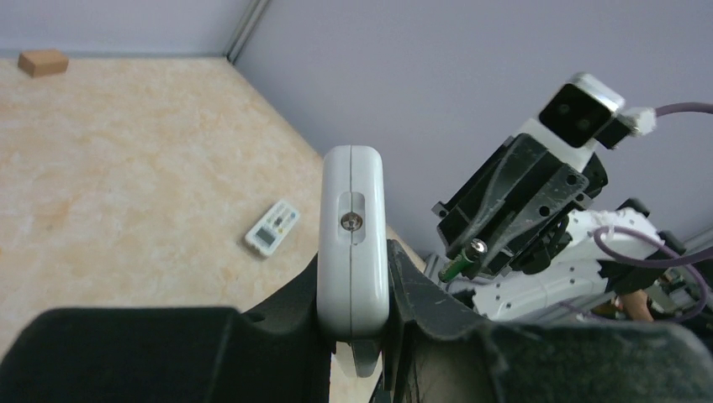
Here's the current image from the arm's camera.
Can you estimate how wide the white remote at pixel <268, 232> actually is? No need to be exact. Answer in a sentence.
The width of the white remote at pixel <268, 232> is 48 mm.
